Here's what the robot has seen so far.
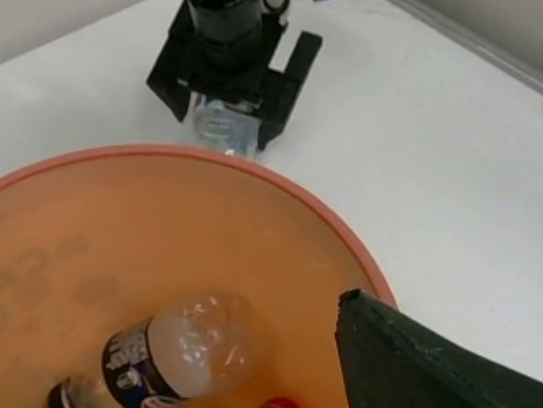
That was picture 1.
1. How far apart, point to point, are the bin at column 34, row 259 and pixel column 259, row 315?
5.3 in.
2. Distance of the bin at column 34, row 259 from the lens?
14.8 in.
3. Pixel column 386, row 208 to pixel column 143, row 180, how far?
13.1 in.
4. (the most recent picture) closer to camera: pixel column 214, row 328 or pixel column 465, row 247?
Pixel column 214, row 328.
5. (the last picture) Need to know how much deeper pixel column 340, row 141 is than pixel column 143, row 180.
13.5 in.
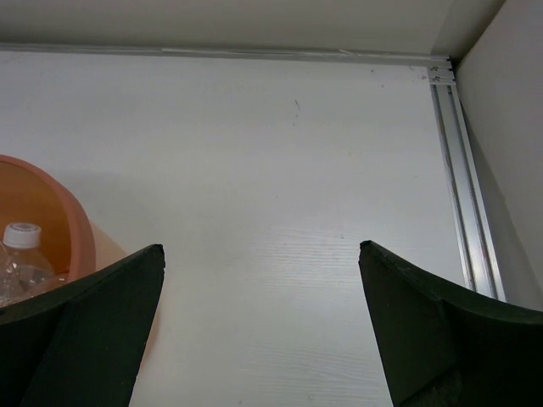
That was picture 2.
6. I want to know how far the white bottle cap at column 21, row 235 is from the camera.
12.7 in.
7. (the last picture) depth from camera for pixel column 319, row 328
18.1 in.
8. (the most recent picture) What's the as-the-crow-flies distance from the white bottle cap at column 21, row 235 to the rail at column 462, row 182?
24.5 in.
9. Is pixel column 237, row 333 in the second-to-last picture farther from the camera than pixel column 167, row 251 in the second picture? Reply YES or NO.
NO.
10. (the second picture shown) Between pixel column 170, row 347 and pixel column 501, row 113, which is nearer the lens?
Pixel column 170, row 347.
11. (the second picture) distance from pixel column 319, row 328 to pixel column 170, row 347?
8.0 in.
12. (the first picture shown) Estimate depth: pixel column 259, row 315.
16.0 in.
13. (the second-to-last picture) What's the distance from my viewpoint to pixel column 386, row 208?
25.7 in.
